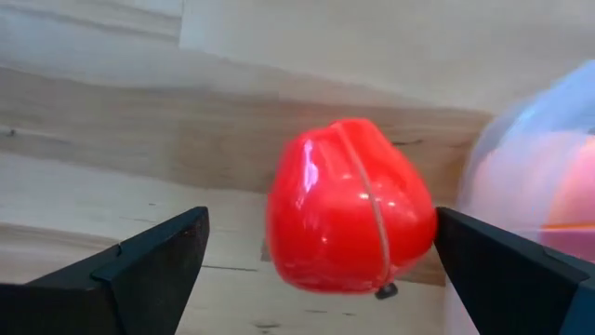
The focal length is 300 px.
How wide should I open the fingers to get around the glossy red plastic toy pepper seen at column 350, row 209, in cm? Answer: Somewhere near 5.4 cm.
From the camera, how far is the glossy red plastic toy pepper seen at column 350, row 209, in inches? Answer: The glossy red plastic toy pepper seen at column 350, row 209 sits about 3.4 in away.
